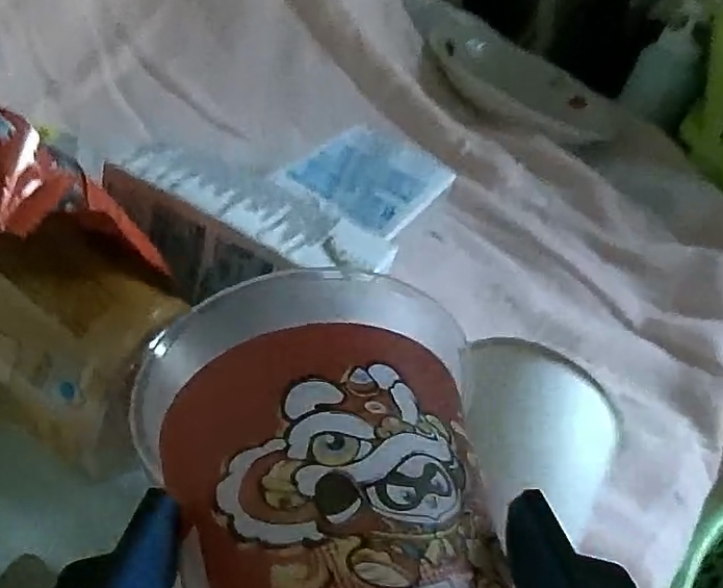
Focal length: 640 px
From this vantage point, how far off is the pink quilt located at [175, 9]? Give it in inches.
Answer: ~15.3 in
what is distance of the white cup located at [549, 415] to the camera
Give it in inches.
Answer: ~7.7 in
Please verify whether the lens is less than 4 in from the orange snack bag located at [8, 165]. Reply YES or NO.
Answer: NO
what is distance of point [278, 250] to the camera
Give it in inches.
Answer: ~8.2 in
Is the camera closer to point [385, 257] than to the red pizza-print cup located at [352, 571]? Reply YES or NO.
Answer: NO
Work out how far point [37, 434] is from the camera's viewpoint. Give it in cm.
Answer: ~18.7 cm
